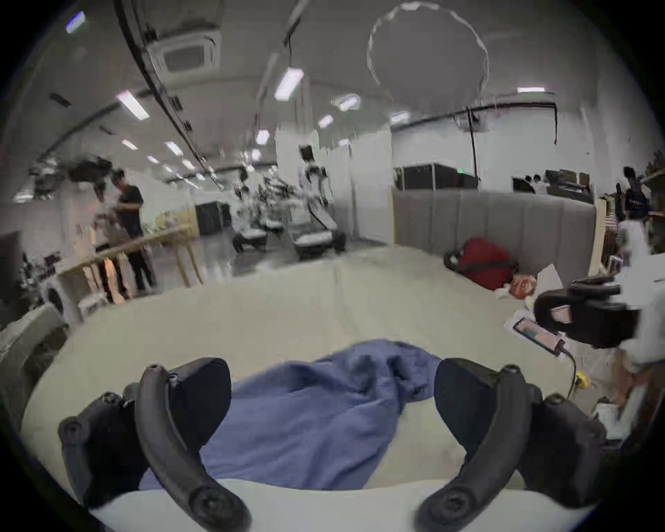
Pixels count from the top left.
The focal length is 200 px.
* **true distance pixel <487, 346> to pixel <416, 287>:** 36.2 cm
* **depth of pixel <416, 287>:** 68.5 cm
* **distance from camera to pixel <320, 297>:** 70.4 cm
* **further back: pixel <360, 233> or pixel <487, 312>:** Pixel <360, 233>
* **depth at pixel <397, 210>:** 117.9 cm
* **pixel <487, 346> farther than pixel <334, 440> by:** 13.5 cm
